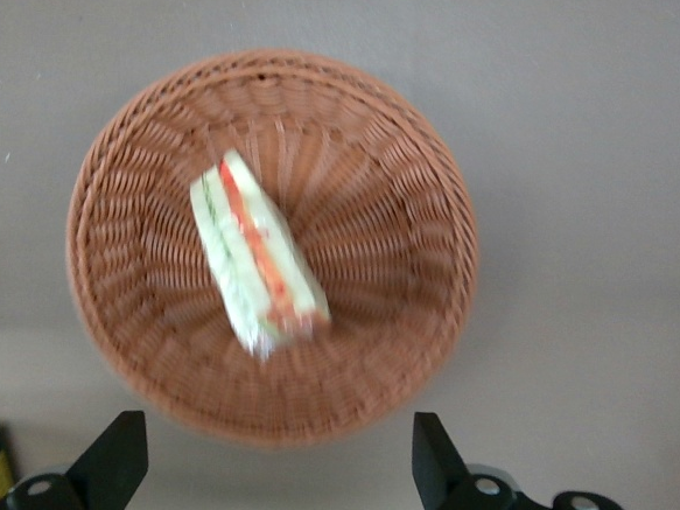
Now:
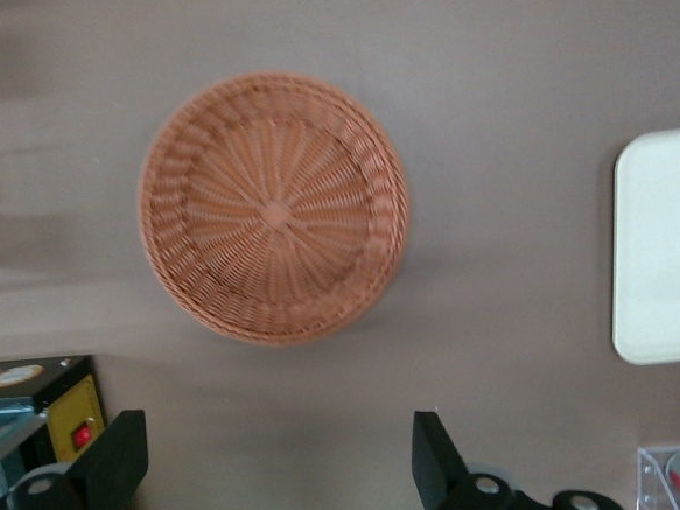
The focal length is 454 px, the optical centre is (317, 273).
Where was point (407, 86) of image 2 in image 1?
[485, 90]
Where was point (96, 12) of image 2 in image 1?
out of view
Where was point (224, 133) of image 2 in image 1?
[206, 137]
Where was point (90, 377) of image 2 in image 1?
[2, 456]
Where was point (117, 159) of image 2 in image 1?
[40, 158]
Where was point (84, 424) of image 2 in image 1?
out of view
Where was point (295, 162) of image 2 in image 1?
[310, 188]
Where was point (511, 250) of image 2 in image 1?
[593, 328]
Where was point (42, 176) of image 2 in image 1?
out of view
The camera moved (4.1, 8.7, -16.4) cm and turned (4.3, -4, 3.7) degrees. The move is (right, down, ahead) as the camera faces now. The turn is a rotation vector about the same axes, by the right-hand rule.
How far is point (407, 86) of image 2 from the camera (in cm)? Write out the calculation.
Match in image 1: (485, 90)
Lens distortion: small
Corrected for the turn = (485, 90) rotated by (-4.3, 4, -3.7) degrees = (505, 113)
Shift in x = 505 - 407 = 98 px
Pixels from centre = 505 - 317 = 188 px
Depth = (focal length × move right - pixels from centre × move ahead) / shift = (454 × 4.1 - 188 × (-16.4)) / 98 = (1861.4 - (-3083.2)) / 98 = 4944.6 / 98 = 50.5 cm
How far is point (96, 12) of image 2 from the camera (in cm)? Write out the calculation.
Match in image 1: out of view, so can't triangulate
Estimated depth ≈ 50.9 cm
